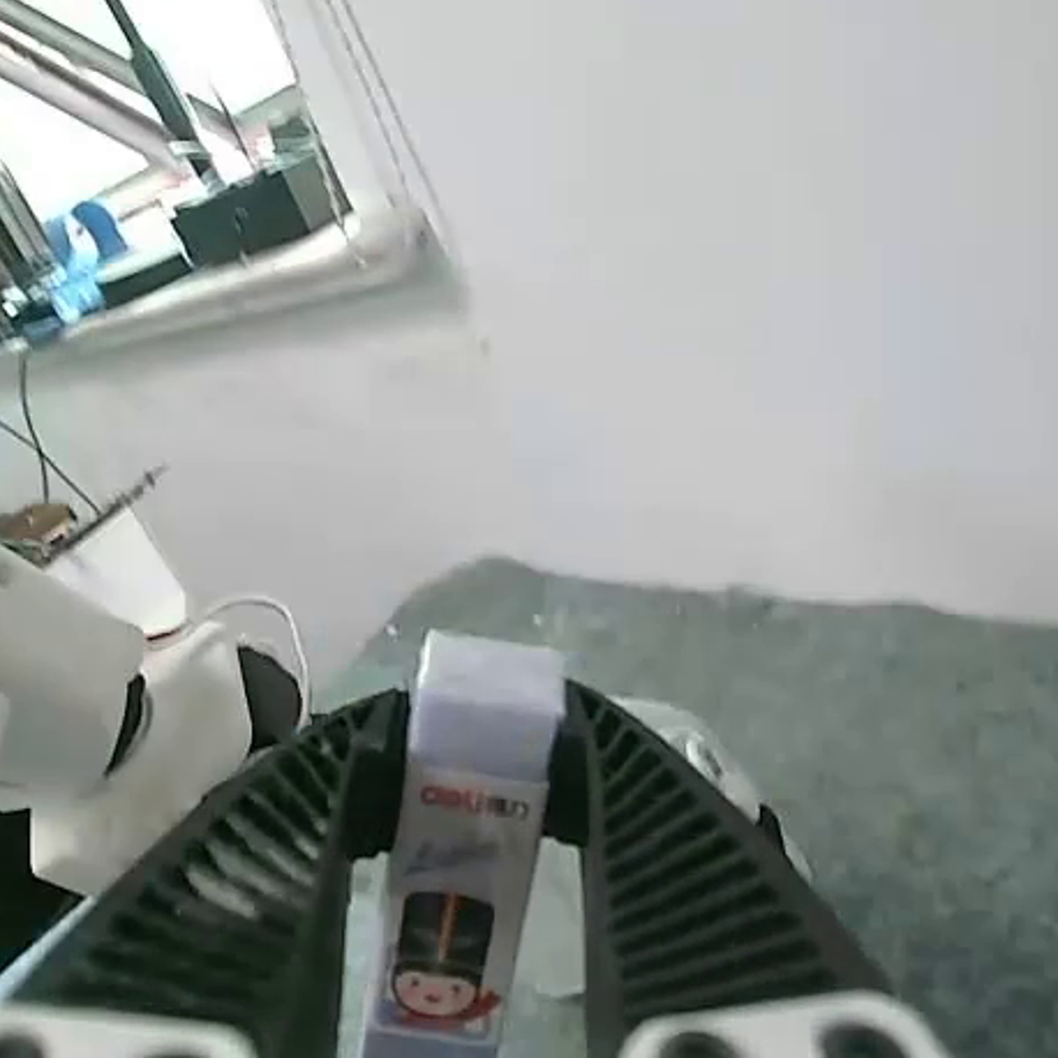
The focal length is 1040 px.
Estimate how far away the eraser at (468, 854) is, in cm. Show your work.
True size ≈ 1.7 cm
Endpoints: (393, 843), (535, 864)
Apparent size = √((535 - 393)² + (864 - 843)²) = 144 px
Depth = focal length × true size / apparent size = 1040 × 1.7 / 144 = 12.3 cm
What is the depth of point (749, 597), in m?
0.591
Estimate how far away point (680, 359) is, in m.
0.536
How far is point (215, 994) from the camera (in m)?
0.080
